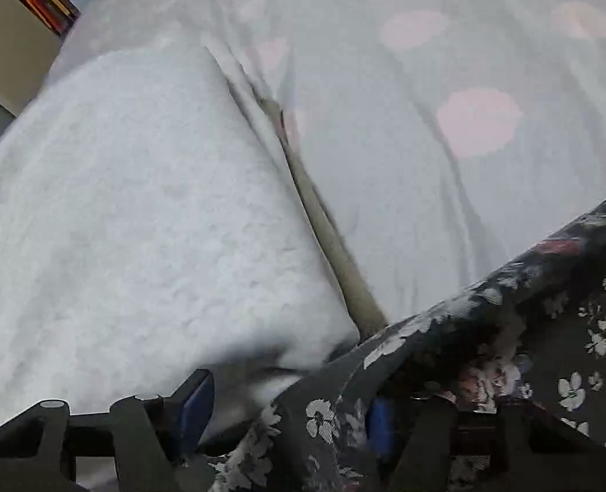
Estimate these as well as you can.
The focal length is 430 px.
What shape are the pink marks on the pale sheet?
They are rounded spots, roughly oval as seen here.
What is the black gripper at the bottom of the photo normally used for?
It is used for grasping and holding objects.
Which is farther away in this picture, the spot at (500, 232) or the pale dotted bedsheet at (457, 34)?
the pale dotted bedsheet at (457, 34)
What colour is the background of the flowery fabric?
Black or dark grey.
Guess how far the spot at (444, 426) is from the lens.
roughly 3.4 inches
